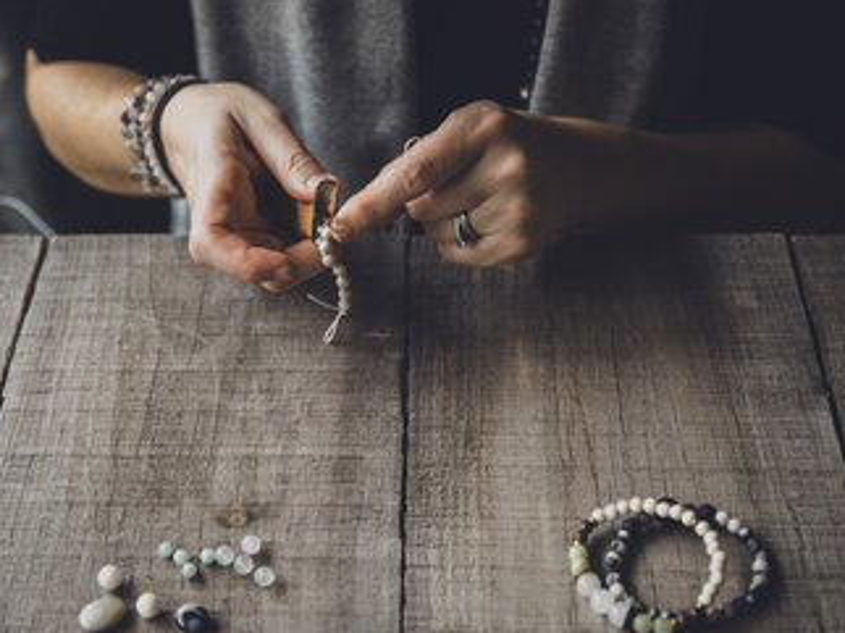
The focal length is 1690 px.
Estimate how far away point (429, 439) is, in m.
0.69
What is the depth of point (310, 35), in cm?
93.5
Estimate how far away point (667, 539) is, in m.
0.66
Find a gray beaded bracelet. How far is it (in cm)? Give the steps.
Pixel: (150, 132)
Edges: (148, 190), (156, 77)
Apparent span = √((156 - 148)² + (190 - 77)²) = 113 px
Physical span ≈ 5.8 cm
Distance from the camera = focal length × physical span / apparent span = 1690 × 5.8 / 113 = 86.7 cm
